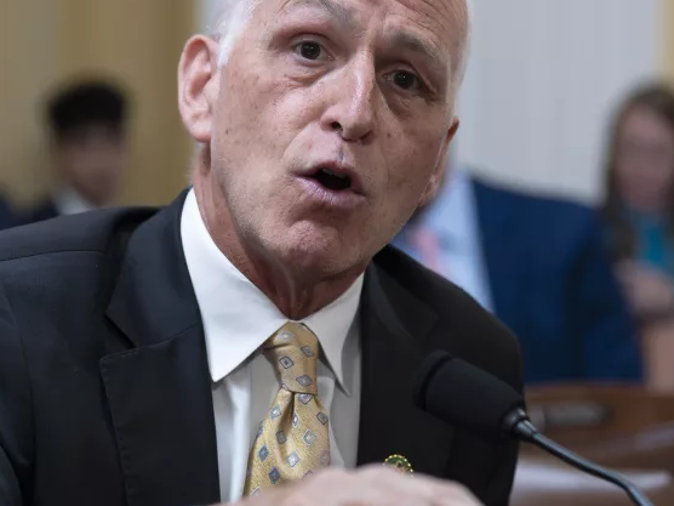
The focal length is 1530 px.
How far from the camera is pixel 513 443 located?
5.33 feet

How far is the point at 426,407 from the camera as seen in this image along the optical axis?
4.10 feet

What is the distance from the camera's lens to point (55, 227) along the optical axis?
1.49 meters

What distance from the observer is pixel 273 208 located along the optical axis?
1403mm

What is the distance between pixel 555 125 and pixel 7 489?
12.3 feet

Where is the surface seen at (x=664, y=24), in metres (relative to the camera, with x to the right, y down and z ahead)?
(1.02, -0.71, 4.81)

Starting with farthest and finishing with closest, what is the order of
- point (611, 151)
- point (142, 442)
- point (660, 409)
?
point (611, 151), point (660, 409), point (142, 442)

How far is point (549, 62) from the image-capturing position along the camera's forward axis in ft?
15.8

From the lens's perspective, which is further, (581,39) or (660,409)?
(581,39)

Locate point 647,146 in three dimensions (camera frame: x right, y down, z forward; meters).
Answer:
(0.90, -0.31, 4.48)

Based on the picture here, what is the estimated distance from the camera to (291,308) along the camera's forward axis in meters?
1.51

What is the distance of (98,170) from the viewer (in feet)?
17.0

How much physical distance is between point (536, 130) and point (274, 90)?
3467mm

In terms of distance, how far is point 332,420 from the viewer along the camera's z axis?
1.53m

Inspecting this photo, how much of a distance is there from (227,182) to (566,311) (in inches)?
89.7

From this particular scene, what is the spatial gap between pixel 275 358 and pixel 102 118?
3805 millimetres

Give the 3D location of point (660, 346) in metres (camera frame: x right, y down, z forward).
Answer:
(0.87, 0.25, 4.15)

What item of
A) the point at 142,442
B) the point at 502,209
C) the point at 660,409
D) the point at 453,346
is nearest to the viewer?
the point at 142,442

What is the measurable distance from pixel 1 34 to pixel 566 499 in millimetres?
4162

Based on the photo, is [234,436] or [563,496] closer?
[234,436]

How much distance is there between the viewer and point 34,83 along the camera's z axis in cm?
567

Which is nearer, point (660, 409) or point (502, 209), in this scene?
point (660, 409)

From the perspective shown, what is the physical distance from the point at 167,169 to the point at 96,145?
569 mm
